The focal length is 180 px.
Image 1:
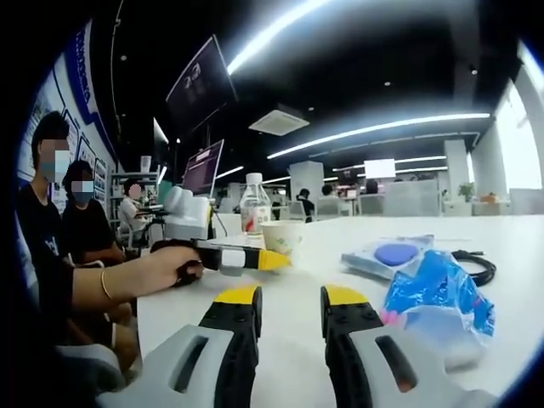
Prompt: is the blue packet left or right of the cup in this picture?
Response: Right.

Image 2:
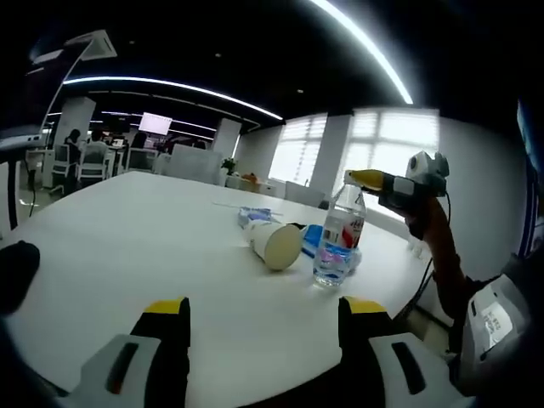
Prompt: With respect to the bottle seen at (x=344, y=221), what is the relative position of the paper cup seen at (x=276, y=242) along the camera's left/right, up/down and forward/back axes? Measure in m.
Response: 0.092 m left, then 0.032 m down, then 0.031 m forward.

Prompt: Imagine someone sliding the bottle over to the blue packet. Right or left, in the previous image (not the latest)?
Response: Right.

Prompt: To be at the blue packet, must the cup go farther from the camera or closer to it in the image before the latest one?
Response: Closer.

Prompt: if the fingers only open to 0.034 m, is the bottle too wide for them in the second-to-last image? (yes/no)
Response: Yes.

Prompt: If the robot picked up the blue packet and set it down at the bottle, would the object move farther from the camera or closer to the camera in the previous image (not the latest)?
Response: Farther.

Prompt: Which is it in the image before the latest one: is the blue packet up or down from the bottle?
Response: Down.

